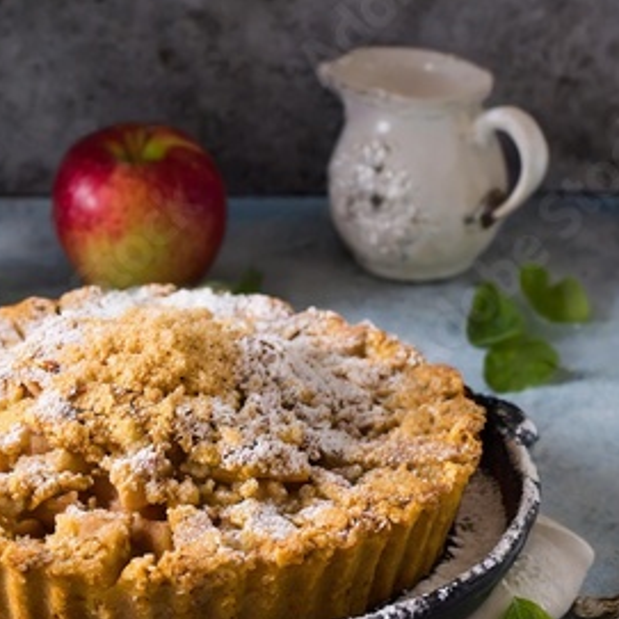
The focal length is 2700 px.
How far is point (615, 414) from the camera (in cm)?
115.1
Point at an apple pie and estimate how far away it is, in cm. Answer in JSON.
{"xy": [149, 464], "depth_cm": 94.7}
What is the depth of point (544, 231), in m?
1.35
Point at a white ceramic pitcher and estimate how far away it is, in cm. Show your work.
Location: (423, 161)
Edges: (400, 49), (446, 277)
Size in the image = sqrt((446 - 400)^2 + (277 - 49)^2) = 233 px
Real size: about 10.9 cm
Depth = focal length * real size / size in the image = 2700 * 10.9 / 233 = 126.3 cm
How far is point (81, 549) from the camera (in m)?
0.92
